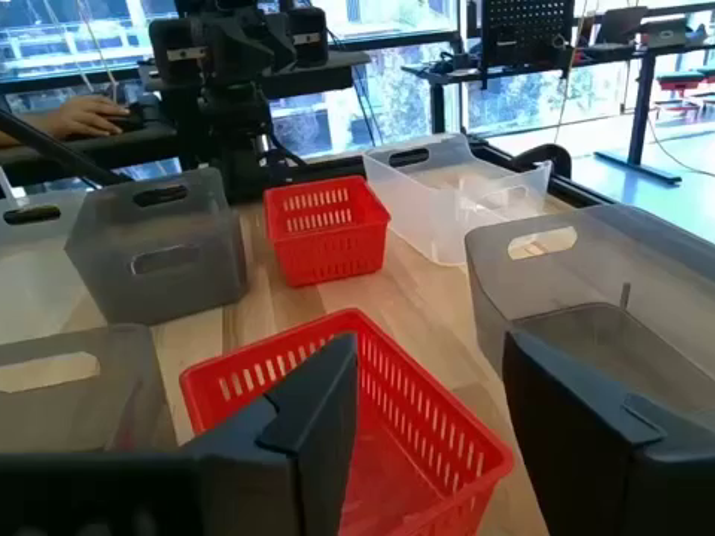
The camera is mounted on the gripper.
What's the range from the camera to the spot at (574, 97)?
Looks like 133.4 in.

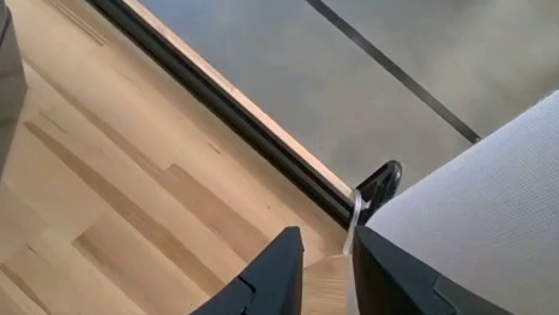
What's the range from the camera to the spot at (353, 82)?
Looks like 70.1 in.

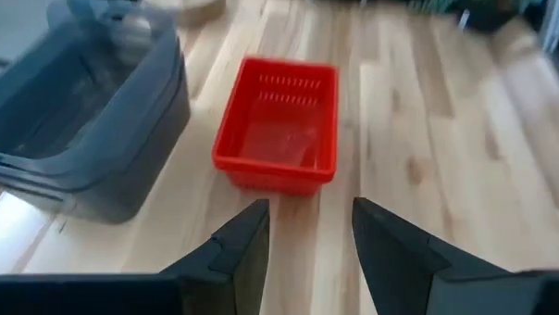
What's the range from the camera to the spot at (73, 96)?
Looks like 13.9 in.

